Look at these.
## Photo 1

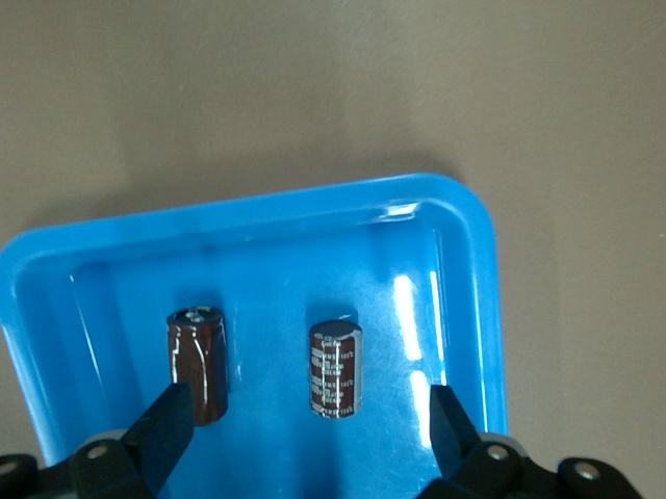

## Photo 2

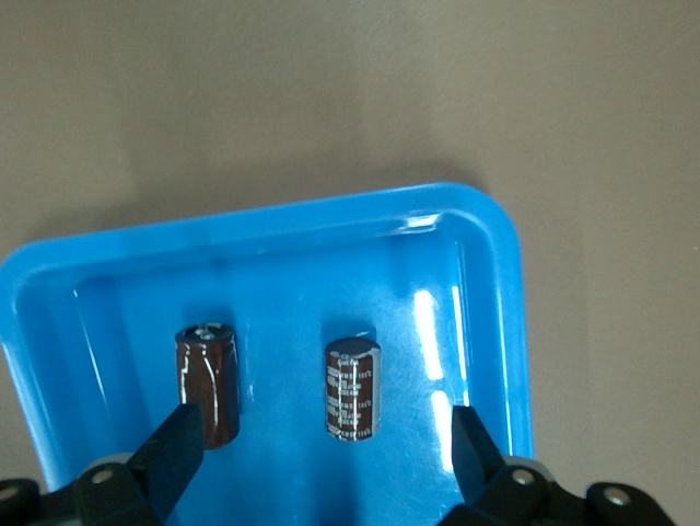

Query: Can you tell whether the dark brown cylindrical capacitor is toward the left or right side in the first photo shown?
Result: left
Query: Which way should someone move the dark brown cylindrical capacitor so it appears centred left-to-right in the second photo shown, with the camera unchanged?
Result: right
